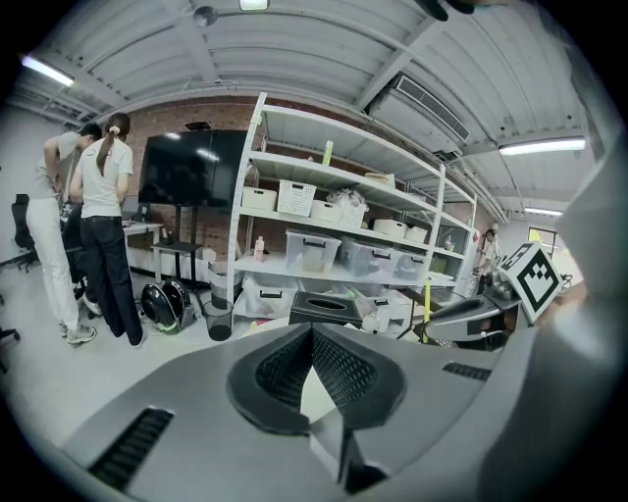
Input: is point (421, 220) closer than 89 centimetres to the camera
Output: no
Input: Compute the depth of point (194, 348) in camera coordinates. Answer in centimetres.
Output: The depth is 81.7 centimetres.
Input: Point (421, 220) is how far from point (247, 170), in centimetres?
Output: The distance is about 249.7 centimetres.
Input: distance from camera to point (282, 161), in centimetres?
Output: Estimated at 97.1 centimetres.
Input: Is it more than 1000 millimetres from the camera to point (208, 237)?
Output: yes
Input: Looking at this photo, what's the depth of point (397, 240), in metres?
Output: The depth is 1.327 metres.
